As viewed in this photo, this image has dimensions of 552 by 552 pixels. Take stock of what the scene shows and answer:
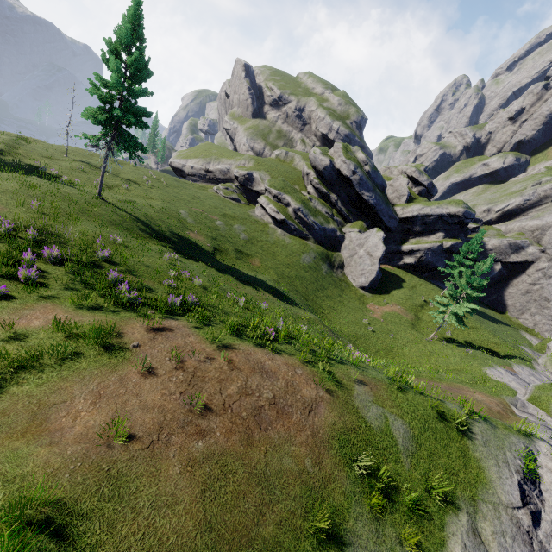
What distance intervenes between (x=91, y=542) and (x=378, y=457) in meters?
7.85

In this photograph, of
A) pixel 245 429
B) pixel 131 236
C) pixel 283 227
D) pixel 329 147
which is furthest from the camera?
pixel 329 147

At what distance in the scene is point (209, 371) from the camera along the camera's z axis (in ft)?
29.4

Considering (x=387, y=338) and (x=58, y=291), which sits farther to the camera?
(x=387, y=338)

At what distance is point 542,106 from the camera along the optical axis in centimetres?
6894

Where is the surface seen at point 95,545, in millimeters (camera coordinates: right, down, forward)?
(-3028, 4517, 4625)

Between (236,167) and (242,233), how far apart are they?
850 inches

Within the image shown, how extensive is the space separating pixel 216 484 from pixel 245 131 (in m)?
71.1

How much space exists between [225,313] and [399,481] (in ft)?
34.3

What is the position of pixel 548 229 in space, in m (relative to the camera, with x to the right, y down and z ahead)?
(44.21, -7.50, 44.84)

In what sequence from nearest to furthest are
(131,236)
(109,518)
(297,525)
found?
1. (109,518)
2. (297,525)
3. (131,236)

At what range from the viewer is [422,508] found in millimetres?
8117

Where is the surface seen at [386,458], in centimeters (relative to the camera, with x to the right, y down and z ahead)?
(363, 597, 904)

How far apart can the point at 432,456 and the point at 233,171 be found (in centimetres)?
5108

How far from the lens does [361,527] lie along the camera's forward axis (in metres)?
7.29

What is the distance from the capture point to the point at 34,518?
15.0 ft

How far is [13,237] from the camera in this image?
1241 centimetres

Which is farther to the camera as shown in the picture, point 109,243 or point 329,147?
point 329,147

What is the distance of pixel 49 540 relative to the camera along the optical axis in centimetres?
444

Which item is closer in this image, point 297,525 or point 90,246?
point 297,525

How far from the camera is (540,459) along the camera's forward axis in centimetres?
1087

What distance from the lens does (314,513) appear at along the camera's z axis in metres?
6.92

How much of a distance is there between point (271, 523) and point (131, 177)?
4073cm
